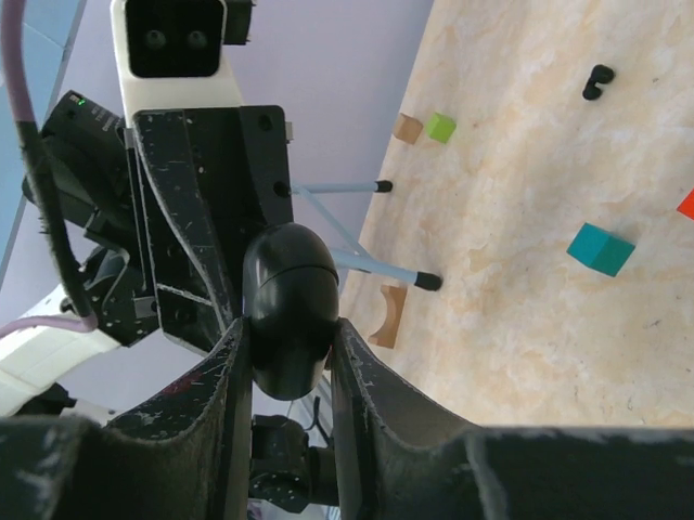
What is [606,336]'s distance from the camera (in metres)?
0.330

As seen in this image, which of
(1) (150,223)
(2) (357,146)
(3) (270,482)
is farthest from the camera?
(2) (357,146)

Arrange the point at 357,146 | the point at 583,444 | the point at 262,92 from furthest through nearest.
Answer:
the point at 357,146 > the point at 262,92 > the point at 583,444

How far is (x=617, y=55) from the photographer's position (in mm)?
390

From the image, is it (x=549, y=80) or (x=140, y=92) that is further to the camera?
(x=549, y=80)

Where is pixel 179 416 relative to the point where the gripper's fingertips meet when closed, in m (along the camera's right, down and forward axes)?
(-0.011, 0.004, -0.075)

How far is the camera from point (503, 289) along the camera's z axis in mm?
434

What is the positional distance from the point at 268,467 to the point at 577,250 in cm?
35.6

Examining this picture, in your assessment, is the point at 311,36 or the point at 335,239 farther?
the point at 335,239

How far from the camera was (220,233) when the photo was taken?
0.668 feet

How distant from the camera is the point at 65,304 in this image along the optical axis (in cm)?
32.2

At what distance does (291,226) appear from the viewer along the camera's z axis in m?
0.138

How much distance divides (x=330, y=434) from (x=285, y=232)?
593mm

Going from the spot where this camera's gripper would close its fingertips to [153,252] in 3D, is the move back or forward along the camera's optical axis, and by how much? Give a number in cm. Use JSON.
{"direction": "forward", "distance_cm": 5.4}

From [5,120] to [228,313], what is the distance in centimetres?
43.4

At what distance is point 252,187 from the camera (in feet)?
0.668

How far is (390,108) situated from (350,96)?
0.071m

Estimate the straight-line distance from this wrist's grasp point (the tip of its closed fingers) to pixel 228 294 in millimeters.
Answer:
35

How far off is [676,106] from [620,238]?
0.308 ft

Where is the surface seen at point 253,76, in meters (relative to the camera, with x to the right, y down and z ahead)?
(-0.146, -0.284, 0.716)

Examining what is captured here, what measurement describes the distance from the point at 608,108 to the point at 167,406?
41.0cm

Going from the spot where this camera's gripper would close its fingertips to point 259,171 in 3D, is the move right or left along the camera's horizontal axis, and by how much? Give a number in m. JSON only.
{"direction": "left", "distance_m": 0.023}

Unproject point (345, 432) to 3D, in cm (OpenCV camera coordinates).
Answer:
(-0.1, 3.6, 9.7)

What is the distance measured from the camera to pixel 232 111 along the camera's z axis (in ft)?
0.701

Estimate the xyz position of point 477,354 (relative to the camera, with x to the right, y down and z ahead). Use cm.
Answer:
(11.9, 8.7, 44.2)

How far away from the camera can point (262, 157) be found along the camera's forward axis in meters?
0.207

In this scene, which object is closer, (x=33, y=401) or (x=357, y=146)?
(x=33, y=401)
